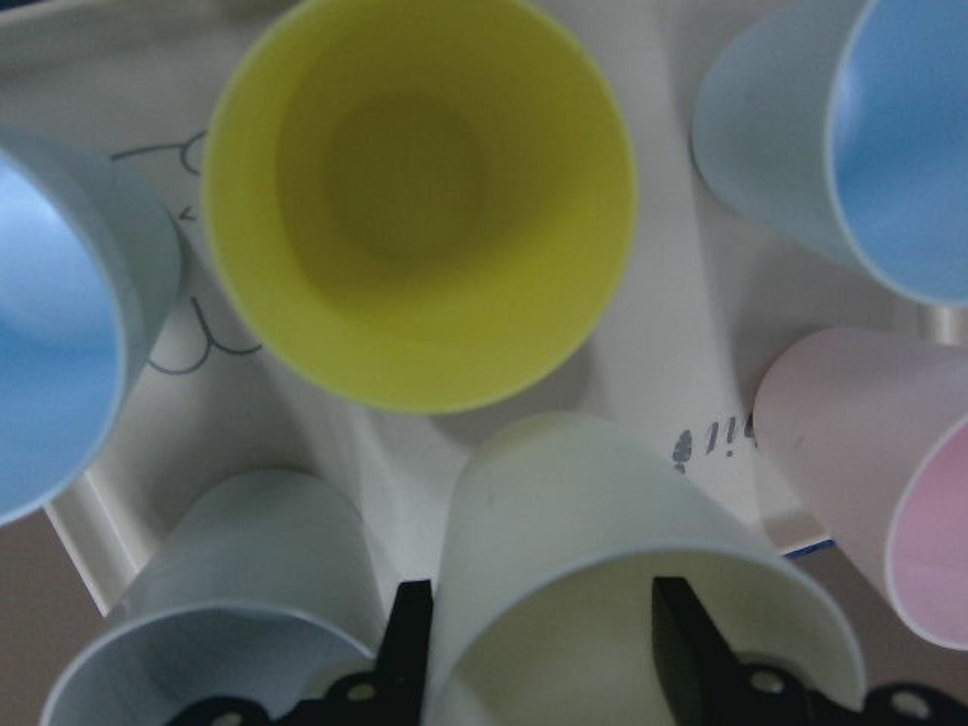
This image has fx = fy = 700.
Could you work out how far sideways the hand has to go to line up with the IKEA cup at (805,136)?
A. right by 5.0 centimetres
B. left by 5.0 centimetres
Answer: A. right by 5.0 centimetres
